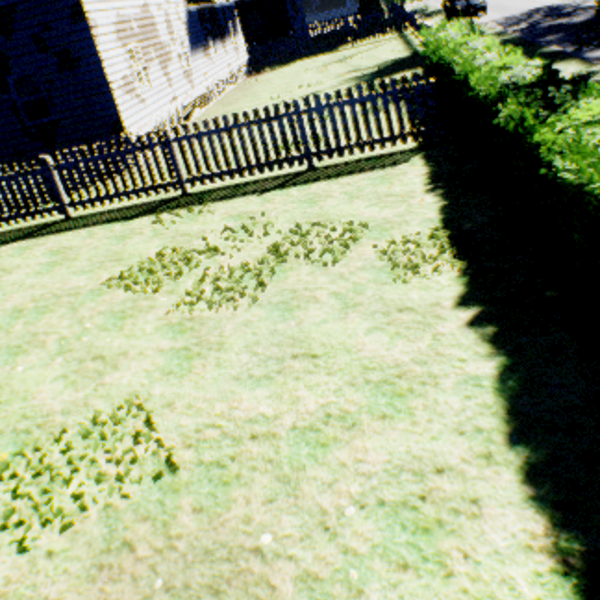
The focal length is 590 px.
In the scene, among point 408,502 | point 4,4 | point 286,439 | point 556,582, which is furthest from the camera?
point 4,4

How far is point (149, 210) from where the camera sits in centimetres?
1355

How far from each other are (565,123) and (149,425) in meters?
5.49

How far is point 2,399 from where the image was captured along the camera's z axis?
25.1 feet

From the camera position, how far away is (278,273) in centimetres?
889

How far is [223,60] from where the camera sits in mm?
29255

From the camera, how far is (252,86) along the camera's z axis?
97.5 ft

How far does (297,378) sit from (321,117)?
26.4ft

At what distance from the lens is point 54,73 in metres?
16.8

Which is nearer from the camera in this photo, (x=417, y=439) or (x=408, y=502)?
(x=408, y=502)

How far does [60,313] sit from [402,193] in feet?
20.1

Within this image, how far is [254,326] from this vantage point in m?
7.68

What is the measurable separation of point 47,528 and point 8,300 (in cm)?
617

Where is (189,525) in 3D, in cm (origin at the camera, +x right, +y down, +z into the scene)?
(-89, 176, 517)

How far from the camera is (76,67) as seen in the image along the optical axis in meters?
16.7

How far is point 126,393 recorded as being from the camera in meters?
7.07

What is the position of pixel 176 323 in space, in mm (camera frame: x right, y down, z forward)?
(-1689, 268, 8288)

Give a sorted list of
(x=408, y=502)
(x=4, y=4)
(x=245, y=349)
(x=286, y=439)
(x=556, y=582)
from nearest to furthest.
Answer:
(x=556, y=582) → (x=408, y=502) → (x=286, y=439) → (x=245, y=349) → (x=4, y=4)

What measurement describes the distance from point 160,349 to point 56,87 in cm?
1288

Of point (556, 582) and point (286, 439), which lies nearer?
point (556, 582)

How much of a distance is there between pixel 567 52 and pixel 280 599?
60.9 feet

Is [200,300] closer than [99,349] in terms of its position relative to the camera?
No

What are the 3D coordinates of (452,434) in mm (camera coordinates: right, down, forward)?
(1290, 1090, 5290)
